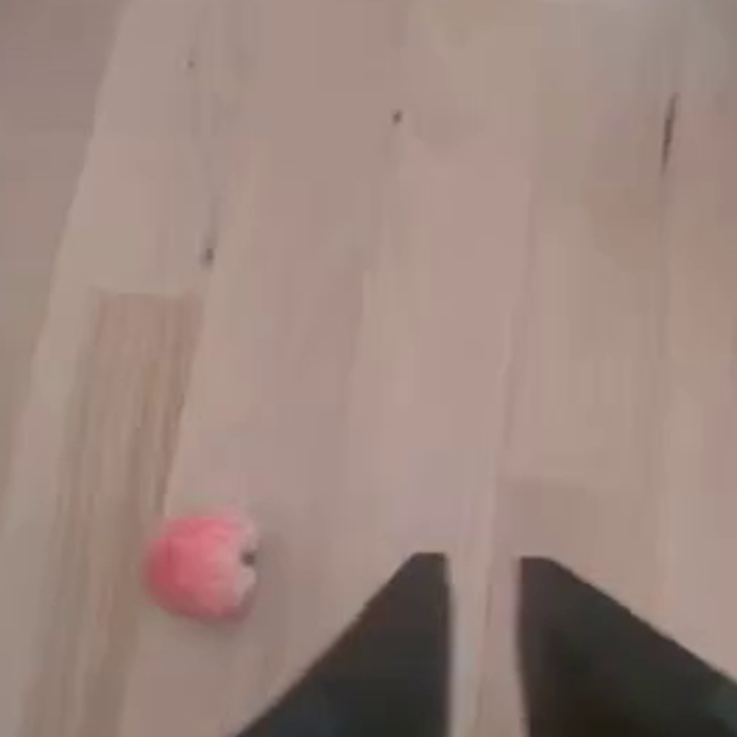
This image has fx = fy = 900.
Tell me if the small pink fruit would slide into a 0.01 meters opening without touching the sides.
a. No
b. Yes
a
